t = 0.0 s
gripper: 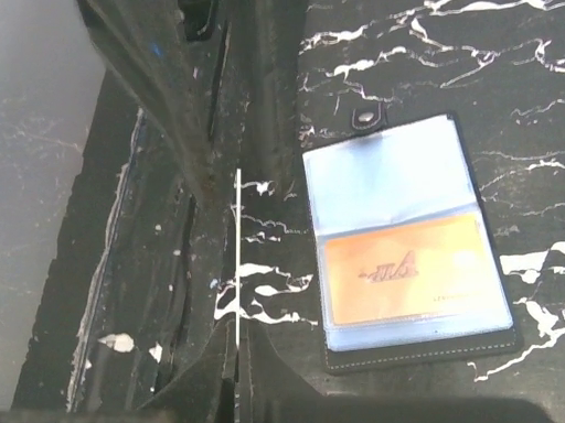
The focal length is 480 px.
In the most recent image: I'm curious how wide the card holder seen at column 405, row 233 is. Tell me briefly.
About 96 millimetres.
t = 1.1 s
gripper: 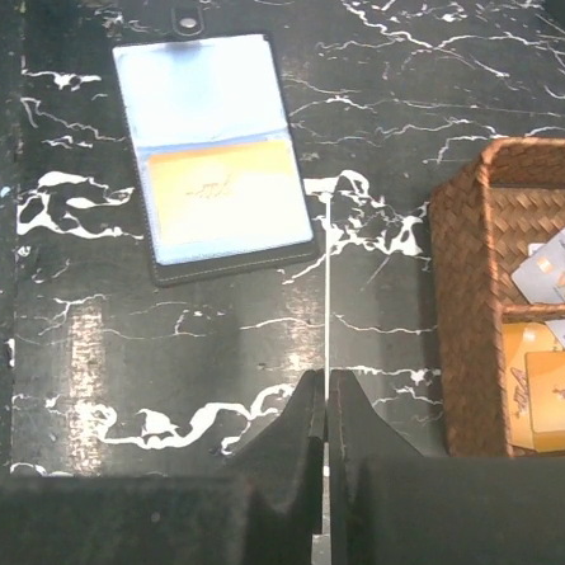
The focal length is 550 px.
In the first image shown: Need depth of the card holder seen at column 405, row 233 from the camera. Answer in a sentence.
The camera is 279 millimetres from the card holder seen at column 405, row 233.
